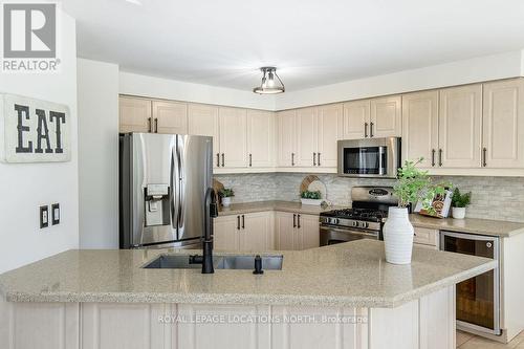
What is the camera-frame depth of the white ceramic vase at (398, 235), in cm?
217.8
